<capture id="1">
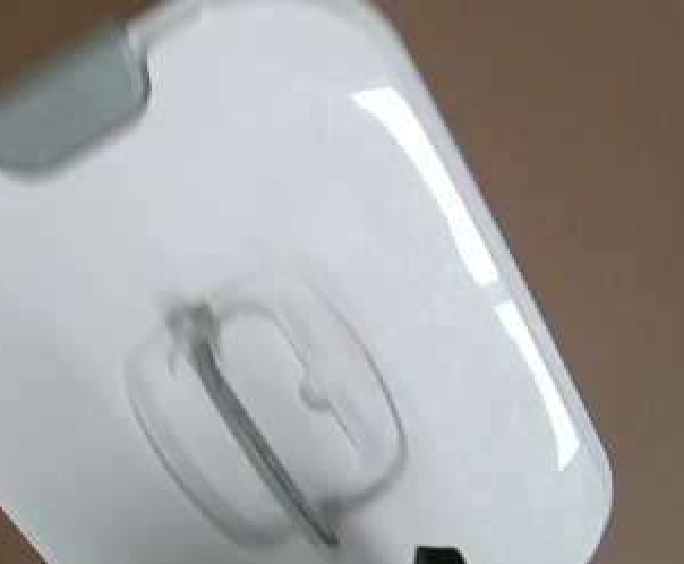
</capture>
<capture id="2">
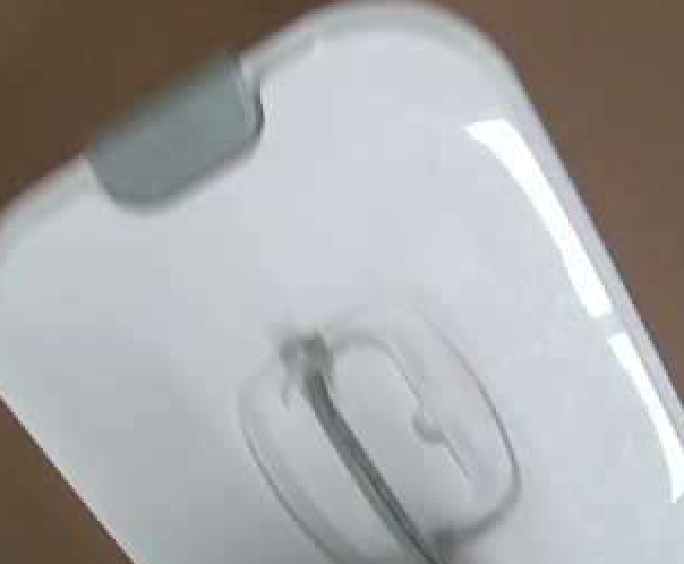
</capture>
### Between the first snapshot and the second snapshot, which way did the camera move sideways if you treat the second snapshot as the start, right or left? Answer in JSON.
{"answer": "right"}

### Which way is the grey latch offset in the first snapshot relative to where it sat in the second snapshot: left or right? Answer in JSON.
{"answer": "left"}

